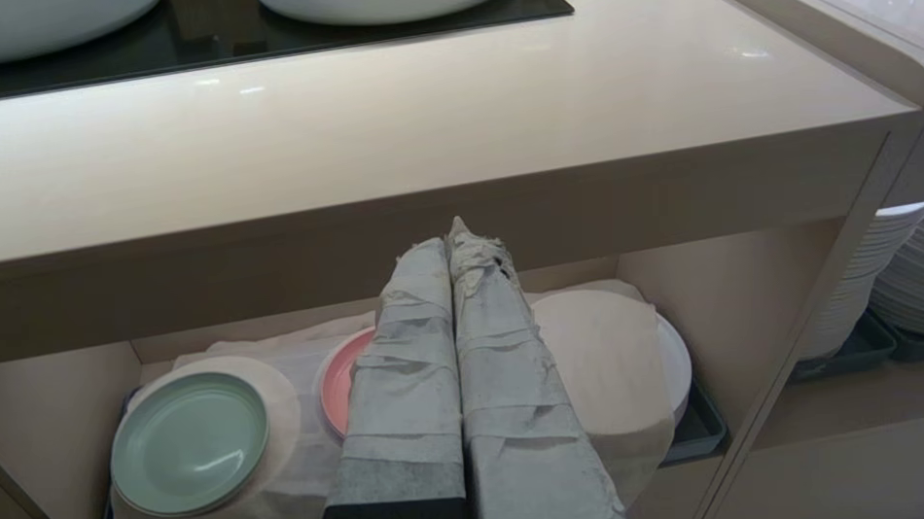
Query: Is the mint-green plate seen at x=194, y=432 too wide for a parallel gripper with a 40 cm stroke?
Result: no
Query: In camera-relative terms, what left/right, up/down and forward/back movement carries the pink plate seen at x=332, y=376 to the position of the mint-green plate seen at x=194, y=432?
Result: left: 17 cm, down: 6 cm, back: 4 cm
